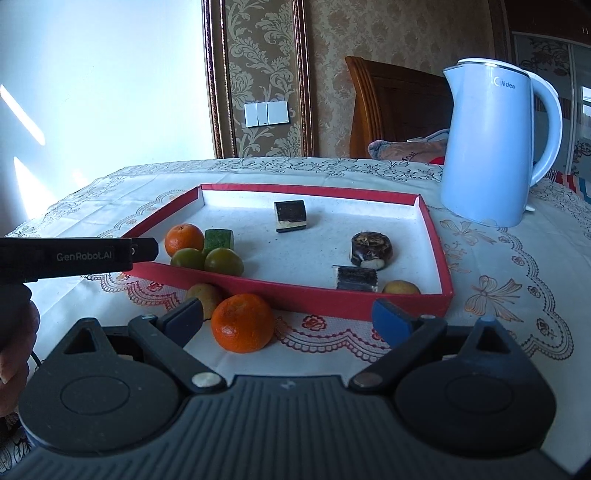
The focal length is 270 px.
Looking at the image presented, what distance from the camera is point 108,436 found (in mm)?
32

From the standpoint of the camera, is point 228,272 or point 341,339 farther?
point 228,272

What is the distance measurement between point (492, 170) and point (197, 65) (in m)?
0.946

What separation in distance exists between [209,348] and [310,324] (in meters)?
0.077

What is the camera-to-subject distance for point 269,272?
260 mm

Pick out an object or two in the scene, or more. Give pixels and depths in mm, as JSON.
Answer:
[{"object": "loose orange", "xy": [242, 322], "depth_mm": 169}, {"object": "small yellow-brown fruit", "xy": [400, 287], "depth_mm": 188}, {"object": "tabletop", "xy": [517, 295], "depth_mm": 187}]

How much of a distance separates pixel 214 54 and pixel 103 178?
0.565 m

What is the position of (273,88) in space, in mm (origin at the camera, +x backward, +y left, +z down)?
(-957, 50, -558)

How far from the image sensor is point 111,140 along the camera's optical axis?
2.724ft

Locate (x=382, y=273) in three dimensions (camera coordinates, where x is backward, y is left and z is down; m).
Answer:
(-0.244, -0.089, 0.037)

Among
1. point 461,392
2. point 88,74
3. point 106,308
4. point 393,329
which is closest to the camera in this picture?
point 461,392

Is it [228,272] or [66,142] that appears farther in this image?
[66,142]

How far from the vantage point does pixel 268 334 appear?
175mm

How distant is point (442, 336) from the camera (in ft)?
0.243

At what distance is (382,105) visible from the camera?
44.56 inches

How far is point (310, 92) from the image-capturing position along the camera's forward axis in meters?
1.038

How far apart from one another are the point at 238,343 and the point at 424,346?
0.424 feet

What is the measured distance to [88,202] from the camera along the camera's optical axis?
1.691 ft
